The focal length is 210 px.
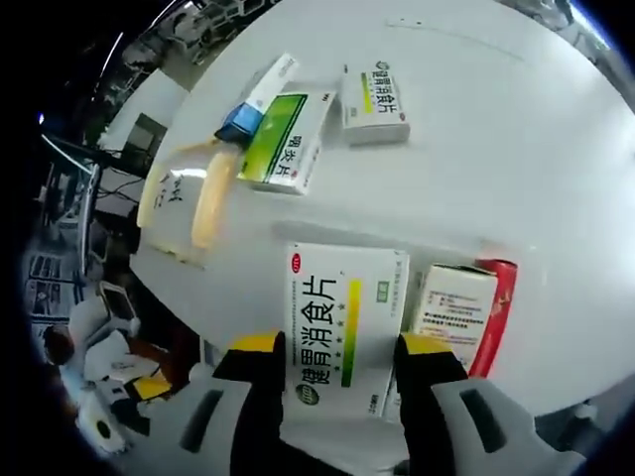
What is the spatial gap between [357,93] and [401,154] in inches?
3.05

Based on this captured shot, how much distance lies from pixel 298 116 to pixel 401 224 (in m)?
0.151

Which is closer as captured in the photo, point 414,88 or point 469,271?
point 469,271

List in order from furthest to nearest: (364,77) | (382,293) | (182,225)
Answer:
(182,225)
(364,77)
(382,293)

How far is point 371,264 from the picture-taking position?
0.317ft

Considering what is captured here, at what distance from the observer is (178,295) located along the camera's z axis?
23.3 cm

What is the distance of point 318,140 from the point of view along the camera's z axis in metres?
0.191

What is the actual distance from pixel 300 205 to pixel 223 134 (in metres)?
0.146

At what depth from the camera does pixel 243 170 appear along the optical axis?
0.196m

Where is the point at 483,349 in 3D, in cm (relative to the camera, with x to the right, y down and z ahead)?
(10.6, 7.8, 11.1)

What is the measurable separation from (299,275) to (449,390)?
0.083m

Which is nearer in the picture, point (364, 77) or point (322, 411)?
point (322, 411)

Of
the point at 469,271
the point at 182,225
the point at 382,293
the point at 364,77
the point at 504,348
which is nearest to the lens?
the point at 382,293

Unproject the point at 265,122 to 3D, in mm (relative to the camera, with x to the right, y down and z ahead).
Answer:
(-81, -134, 198)

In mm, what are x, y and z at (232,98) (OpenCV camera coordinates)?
(-178, -243, 262)

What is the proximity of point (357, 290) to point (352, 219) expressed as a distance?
101 millimetres

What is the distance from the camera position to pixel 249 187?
216mm

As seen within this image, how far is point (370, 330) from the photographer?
0.096 meters

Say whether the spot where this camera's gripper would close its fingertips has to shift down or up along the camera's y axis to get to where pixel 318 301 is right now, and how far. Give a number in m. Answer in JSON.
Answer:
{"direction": "up", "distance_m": 0.027}

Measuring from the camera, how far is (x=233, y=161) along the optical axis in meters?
0.223

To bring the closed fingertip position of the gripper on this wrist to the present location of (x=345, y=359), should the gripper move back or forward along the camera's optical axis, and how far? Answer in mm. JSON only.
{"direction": "back", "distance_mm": 30}

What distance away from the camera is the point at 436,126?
0.182 meters

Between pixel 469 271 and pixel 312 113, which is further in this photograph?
pixel 312 113

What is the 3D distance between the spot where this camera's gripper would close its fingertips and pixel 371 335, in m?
0.034

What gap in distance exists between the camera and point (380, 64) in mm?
173

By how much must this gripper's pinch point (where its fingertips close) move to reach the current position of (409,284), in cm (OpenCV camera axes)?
(4.9, -2.0, 4.3)

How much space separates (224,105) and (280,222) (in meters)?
0.259
